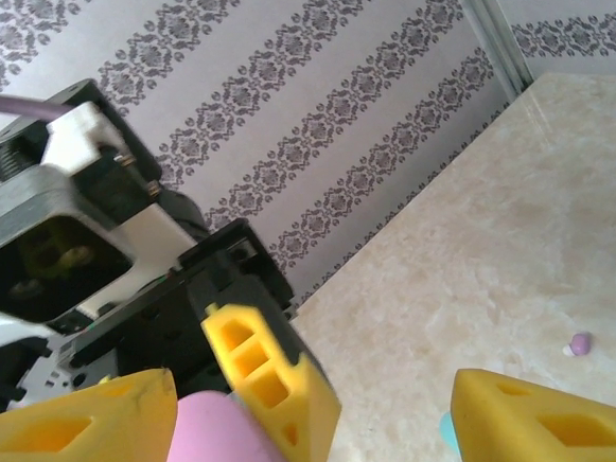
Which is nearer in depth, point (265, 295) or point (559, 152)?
Point (265, 295).

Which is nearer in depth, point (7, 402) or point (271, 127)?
Point (7, 402).

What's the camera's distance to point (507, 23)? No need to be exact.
Roughly 742 millimeters.

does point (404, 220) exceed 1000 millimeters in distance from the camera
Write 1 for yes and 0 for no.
0

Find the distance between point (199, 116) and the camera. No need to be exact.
Roughly 682 millimeters.

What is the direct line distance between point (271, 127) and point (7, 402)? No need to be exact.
Roughly 524 millimeters.

